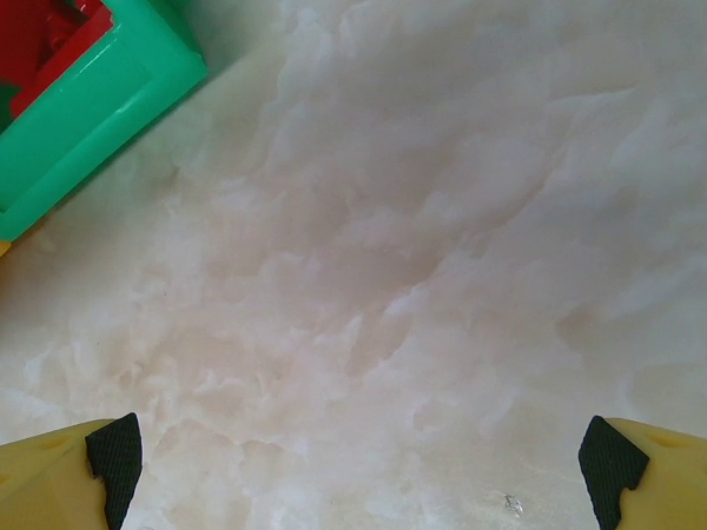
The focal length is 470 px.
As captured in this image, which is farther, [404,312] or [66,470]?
[404,312]

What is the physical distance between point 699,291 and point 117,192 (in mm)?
226

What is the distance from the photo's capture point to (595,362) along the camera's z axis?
0.438ft

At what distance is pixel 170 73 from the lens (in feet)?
0.529

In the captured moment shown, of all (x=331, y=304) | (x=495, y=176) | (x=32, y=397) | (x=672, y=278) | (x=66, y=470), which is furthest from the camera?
(x=32, y=397)

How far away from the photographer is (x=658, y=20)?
131 millimetres

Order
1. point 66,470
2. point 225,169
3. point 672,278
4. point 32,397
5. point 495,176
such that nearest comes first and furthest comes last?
1. point 66,470
2. point 672,278
3. point 495,176
4. point 225,169
5. point 32,397

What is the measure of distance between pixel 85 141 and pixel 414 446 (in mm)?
163

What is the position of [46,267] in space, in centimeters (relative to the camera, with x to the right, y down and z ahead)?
(-15.4, 0.2, 23.1)

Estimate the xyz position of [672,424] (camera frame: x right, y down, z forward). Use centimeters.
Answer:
(8.8, 4.4, 12.5)

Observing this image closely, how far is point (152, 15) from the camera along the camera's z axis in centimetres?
15.1

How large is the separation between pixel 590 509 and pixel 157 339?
0.566 feet

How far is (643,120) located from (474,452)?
112 mm

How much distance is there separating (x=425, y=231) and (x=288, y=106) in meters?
0.074

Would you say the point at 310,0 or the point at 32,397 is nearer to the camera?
the point at 310,0

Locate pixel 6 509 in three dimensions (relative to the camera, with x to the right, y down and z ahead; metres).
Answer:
(-0.046, 0.032, 0.061)

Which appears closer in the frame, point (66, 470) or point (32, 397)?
point (66, 470)

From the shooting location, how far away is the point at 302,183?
17.5cm

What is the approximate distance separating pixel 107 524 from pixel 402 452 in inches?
3.77

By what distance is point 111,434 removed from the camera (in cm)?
8.5

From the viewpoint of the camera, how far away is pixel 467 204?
0.150 metres

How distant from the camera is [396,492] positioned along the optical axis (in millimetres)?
156

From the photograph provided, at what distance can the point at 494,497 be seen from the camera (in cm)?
14.3
